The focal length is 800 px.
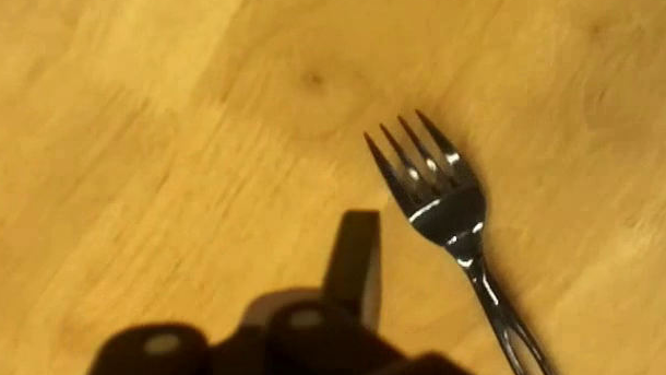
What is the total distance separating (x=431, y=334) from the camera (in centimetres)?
30.5

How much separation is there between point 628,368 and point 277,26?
18.6cm

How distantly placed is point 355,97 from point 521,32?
59 millimetres

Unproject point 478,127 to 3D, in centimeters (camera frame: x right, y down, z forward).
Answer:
(4.9, -2.0, 26.8)

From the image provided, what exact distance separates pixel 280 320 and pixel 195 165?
0.567ft

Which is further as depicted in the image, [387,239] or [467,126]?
[387,239]

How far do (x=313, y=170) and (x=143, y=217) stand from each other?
63 mm

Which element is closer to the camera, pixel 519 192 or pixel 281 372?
pixel 281 372

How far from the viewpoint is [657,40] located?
24.8 cm

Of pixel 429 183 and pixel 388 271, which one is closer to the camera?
pixel 429 183

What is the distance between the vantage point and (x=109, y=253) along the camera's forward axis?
30.1 cm

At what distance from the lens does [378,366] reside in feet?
0.336

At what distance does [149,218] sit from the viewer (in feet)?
0.963

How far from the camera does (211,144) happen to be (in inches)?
11.01

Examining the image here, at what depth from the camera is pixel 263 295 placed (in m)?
0.303

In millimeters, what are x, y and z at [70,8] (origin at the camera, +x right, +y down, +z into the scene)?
(-81, -57, 264)

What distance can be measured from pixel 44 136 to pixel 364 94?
0.108 meters

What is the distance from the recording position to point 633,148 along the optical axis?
265mm

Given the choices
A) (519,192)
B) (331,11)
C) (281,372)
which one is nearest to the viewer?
(281,372)

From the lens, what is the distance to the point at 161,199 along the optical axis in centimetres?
29.0

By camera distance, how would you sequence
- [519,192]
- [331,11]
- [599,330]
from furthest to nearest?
[599,330] → [519,192] → [331,11]

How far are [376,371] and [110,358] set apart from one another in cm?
3.6

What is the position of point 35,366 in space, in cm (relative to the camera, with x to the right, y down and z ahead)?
(-11.1, 6.7, 32.5)
